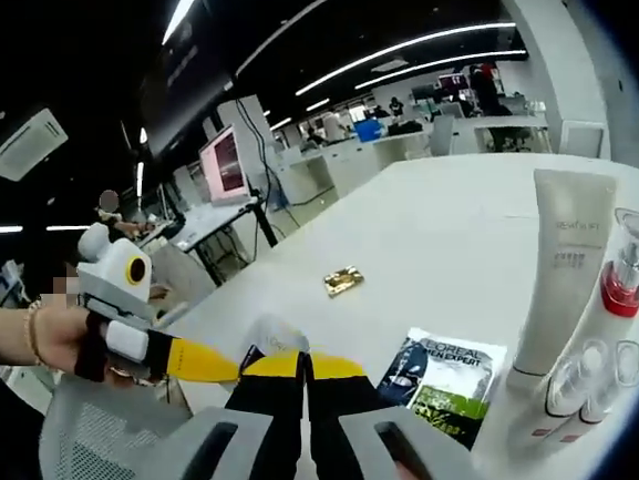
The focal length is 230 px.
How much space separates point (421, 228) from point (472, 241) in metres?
0.122

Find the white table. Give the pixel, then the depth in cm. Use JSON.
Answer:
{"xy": [442, 227], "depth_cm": 42.2}

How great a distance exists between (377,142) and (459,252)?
240.7 centimetres

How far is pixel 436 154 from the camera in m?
1.836

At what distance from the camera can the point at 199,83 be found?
0.467 m

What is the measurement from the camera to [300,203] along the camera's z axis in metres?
3.835

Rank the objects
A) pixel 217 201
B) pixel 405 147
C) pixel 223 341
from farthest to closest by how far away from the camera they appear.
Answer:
1. pixel 405 147
2. pixel 217 201
3. pixel 223 341

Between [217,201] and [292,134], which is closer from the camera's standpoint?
[217,201]

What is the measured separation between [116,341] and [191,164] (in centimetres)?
481.4

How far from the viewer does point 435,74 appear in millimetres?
3454

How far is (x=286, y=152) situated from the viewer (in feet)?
11.997

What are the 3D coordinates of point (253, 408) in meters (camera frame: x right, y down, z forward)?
(-0.020, 0.052, 0.057)

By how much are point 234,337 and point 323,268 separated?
0.692 ft

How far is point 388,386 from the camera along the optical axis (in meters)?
0.193

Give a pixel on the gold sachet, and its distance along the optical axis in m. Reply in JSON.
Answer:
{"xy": [342, 279], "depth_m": 0.392}

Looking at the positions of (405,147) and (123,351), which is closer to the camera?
(123,351)

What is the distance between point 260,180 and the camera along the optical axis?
12.781ft

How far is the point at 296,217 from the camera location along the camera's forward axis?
3405mm

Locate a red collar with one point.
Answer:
(617, 288)

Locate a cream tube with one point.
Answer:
[560,274]

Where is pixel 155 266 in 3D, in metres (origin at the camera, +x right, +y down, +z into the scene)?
(-1.243, 0.192, 1.460)
